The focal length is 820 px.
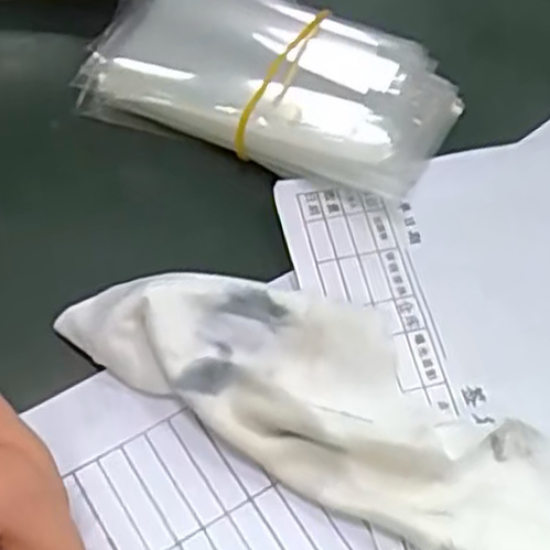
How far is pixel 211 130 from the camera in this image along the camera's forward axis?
0.255 metres

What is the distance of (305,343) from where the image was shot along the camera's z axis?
0.719 ft

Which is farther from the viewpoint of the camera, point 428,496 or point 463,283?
point 463,283

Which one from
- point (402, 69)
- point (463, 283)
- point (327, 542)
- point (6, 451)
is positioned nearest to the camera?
point (6, 451)

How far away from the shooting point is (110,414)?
21.4 cm

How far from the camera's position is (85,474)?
0.206 metres

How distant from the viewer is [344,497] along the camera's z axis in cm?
20.2

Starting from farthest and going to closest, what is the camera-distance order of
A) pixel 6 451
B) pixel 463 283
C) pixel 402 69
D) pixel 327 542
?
pixel 402 69 > pixel 463 283 > pixel 327 542 > pixel 6 451

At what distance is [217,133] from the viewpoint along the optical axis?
25.5 cm

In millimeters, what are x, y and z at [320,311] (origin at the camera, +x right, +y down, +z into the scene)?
(12, 10, 221)

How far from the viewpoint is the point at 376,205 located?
0.249 meters

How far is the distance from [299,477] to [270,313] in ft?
0.147

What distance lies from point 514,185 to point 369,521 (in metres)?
0.116

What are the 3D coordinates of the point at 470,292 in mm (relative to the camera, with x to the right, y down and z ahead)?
(56, 5, 240)

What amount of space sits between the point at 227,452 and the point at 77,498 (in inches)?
1.57

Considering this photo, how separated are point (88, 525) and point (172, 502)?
0.022 m

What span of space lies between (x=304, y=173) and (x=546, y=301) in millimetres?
79

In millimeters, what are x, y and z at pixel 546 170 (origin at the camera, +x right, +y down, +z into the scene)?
(84, -32, 263)

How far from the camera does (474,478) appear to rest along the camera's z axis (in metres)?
0.207

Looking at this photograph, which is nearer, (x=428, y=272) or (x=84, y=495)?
(x=84, y=495)

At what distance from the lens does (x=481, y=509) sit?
0.200 m

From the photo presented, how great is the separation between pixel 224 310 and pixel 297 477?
4.9 cm
